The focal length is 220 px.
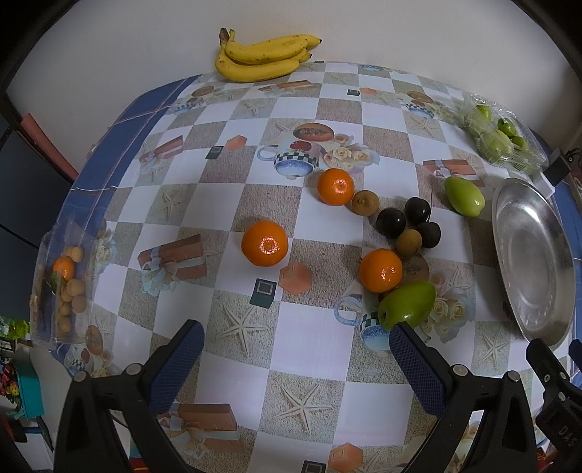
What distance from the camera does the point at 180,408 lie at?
0.17 meters

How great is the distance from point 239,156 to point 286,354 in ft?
0.77

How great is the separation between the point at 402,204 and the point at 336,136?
0.12 m

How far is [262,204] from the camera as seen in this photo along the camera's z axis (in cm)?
23.3

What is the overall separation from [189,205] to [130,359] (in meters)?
0.20

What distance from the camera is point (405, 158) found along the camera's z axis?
0.24 metres

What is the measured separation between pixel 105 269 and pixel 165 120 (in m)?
0.30

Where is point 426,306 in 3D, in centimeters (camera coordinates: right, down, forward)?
(10.6, 4.0, 15.5)

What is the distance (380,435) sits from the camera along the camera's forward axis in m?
0.14

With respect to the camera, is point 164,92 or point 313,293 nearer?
point 313,293

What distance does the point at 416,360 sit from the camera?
7.8cm

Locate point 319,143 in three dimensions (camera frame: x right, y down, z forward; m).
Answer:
(0.031, -0.142, 0.256)

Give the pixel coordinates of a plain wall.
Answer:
[146, 47]

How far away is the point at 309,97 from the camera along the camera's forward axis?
0.965 ft

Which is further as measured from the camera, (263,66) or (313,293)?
(263,66)

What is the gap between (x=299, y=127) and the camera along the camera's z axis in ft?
0.88

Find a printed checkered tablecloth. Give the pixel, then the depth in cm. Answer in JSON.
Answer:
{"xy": [327, 349], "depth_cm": 17.8}

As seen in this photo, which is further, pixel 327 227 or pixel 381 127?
pixel 381 127

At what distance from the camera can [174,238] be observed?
0.758 feet
